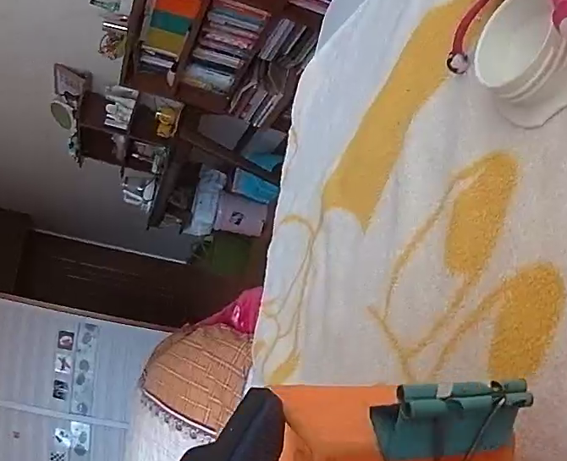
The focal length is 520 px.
Point column 129, row 230 nearer to the lens than point column 35, row 373?
No.
how far away is point column 207, row 288 from the camera in this shot
I'd estimate 14 ft.
Let me know the depth of point column 195, row 200.
Maybe 11 ft.
distance from point column 504, row 128 to point column 129, row 230?
I'd say 15 ft.
Tell me the distance from the viewpoint to point column 163, row 222.
Around 12 ft.
Verify: point column 532, row 359 has smaller depth from the camera than point column 504, row 128.
Yes.
